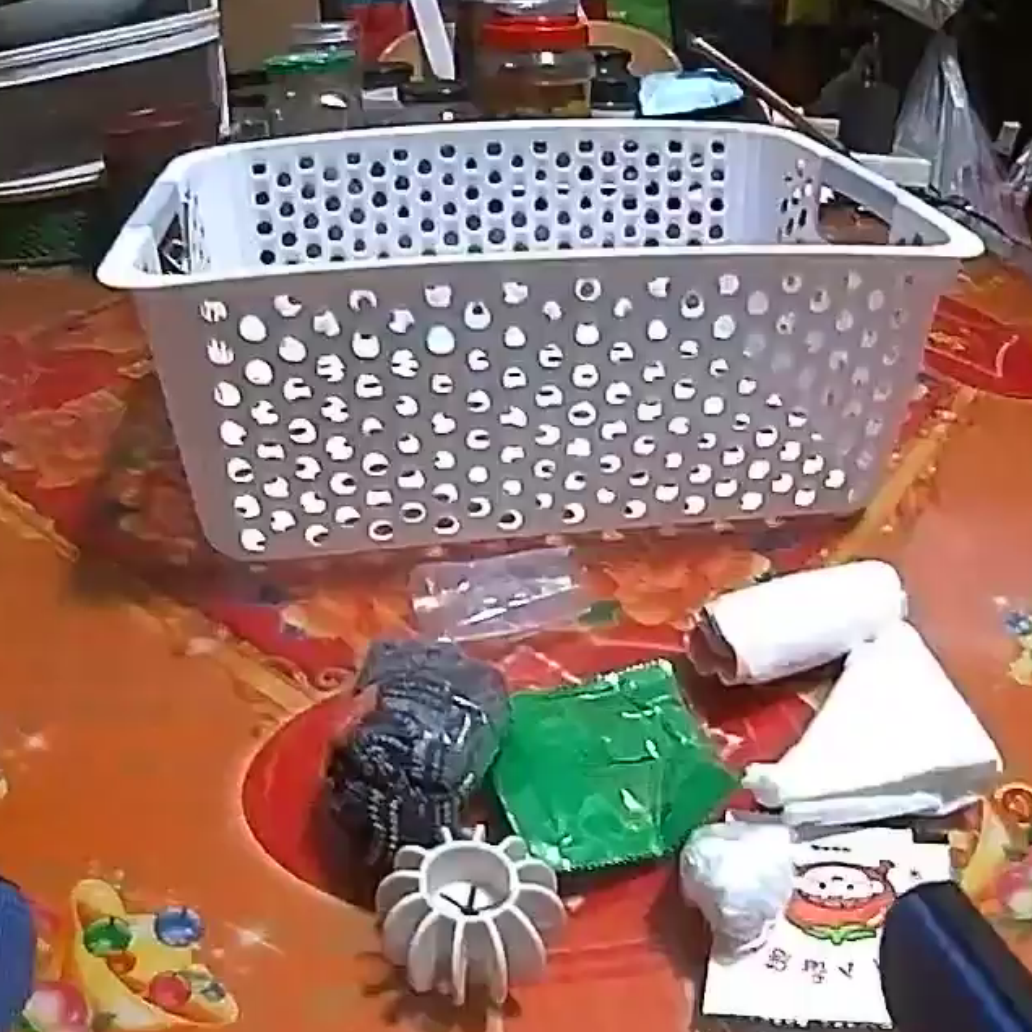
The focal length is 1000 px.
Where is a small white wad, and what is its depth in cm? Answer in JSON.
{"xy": [735, 877], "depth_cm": 22.7}
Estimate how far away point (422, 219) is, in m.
0.48
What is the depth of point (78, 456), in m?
0.45
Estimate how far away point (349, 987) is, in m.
0.24
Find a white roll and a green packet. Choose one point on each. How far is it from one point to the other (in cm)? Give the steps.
White roll: pixel (797, 623), depth ≈ 30.5 cm
Green packet: pixel (606, 761), depth ≈ 27.9 cm
Difference in the image plane ≈ 7.6 cm
Depth difference = 30.5 - 27.9 = 2.6 cm
Total distance = √(difference in the image plane² + depth difference²) = √(7.6² + 2.6²) = 8.0 cm
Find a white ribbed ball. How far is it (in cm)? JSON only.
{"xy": [468, 914], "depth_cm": 22.1}
